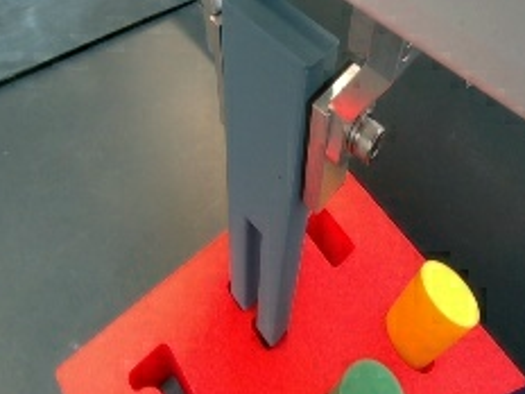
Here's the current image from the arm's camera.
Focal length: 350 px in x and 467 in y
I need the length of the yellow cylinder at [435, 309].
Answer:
5.3 cm
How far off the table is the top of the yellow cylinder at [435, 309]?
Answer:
10.1 cm
